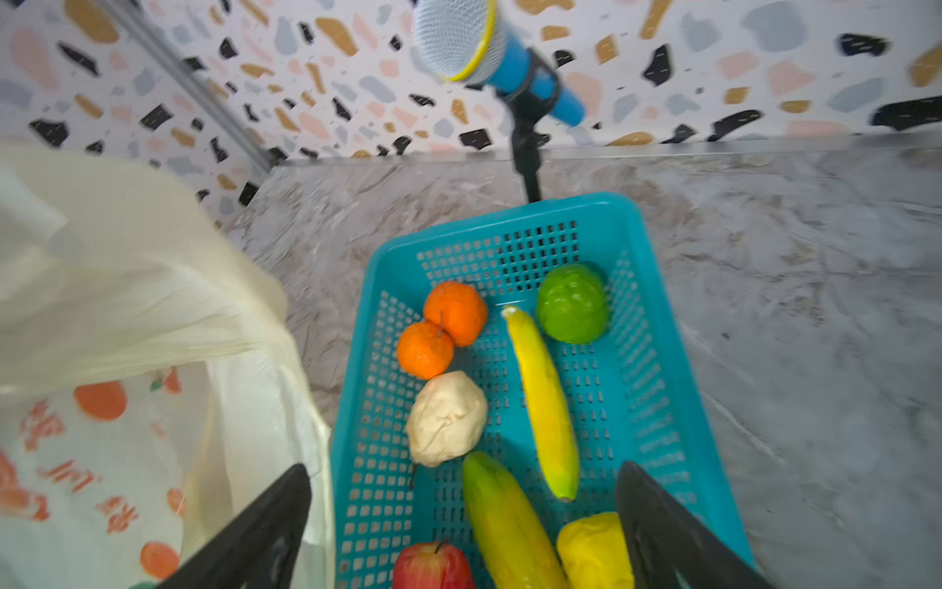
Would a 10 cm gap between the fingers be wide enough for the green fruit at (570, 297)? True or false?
true

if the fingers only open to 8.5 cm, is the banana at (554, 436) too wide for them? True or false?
false

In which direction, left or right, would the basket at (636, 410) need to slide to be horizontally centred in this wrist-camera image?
left

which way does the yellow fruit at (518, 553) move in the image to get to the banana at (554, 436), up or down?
up

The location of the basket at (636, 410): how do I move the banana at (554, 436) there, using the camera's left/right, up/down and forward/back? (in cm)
right: 6.3 cm, up: 2.4 cm, back: 1.0 cm

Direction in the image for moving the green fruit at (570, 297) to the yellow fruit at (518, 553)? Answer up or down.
down

